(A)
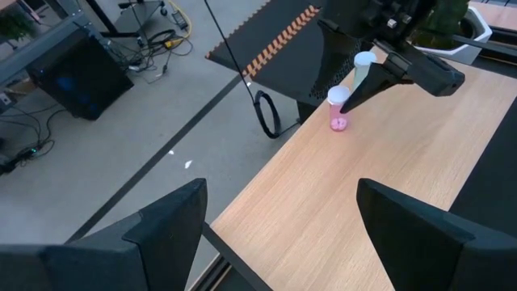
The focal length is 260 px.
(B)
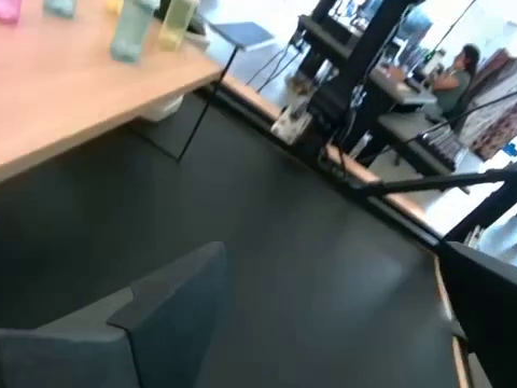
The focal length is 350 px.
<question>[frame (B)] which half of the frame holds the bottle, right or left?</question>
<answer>left</answer>
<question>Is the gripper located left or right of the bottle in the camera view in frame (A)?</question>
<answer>left</answer>
